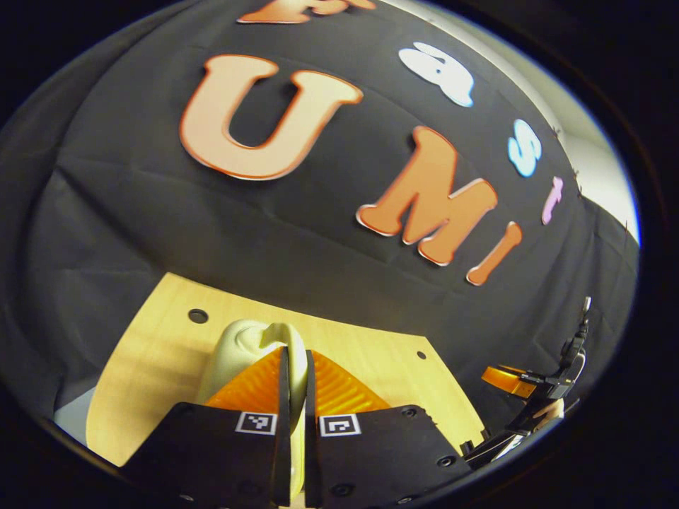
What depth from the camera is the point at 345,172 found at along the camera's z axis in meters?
0.383

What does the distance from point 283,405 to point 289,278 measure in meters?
0.423

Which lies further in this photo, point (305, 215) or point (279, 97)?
point (305, 215)

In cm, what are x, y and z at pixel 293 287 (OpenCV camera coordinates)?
(-10.4, 8.7, 50.9)

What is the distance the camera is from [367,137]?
355mm

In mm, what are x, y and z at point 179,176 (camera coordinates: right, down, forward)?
(-281, -166, 311)

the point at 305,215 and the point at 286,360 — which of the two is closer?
the point at 286,360

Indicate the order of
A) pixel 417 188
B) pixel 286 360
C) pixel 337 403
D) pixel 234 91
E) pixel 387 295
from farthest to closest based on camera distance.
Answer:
pixel 387 295 > pixel 417 188 > pixel 234 91 > pixel 286 360 > pixel 337 403

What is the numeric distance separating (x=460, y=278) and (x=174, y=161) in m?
0.763

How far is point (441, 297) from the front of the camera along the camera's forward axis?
24.68 inches

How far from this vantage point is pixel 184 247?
1.321 ft

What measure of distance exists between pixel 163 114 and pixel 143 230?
0.286 metres

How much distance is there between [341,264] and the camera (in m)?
0.493

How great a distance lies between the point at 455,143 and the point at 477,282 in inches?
18.84

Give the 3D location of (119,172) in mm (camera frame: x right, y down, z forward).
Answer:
(-419, -196, 256)

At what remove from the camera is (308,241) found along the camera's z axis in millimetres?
447

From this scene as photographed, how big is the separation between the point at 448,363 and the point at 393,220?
0.885 metres

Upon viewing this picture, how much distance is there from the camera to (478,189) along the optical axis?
1.485 feet

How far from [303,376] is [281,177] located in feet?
1.163

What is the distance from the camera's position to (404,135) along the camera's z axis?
1.192 ft

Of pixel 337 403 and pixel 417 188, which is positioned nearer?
pixel 337 403

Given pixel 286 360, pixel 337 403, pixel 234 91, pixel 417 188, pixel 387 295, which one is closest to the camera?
pixel 337 403

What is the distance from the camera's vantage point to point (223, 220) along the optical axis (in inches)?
15.24
